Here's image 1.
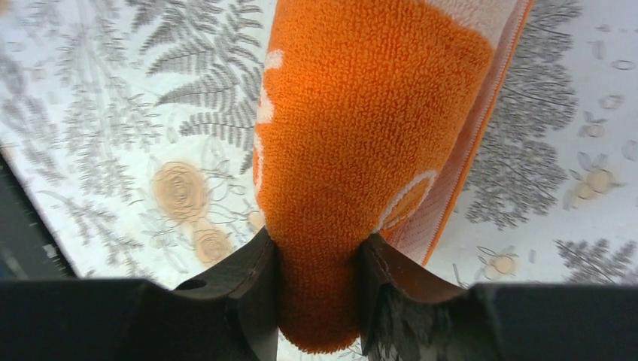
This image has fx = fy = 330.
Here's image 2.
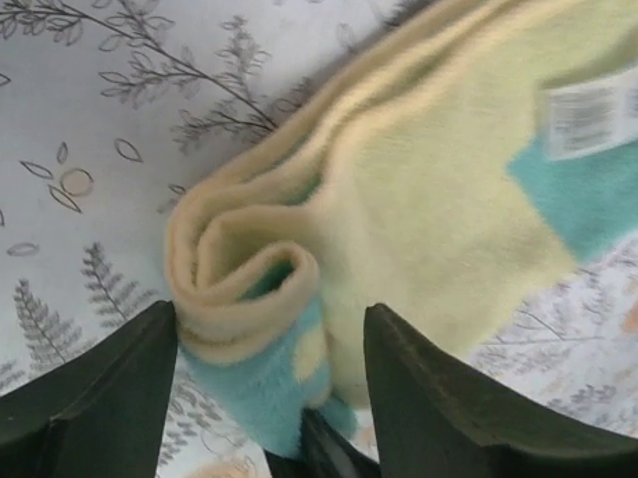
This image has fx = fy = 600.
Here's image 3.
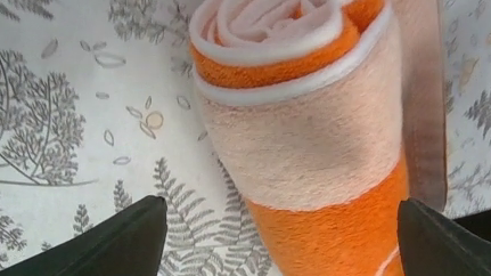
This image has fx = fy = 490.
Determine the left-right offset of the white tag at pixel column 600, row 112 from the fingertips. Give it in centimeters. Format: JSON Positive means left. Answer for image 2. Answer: {"left_cm": -10.1}
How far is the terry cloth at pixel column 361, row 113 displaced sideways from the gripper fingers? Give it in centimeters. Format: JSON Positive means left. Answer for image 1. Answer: {"left_cm": -1.2}
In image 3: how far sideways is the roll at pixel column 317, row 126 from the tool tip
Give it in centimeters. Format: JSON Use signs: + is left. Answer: {"left_cm": -1.1}
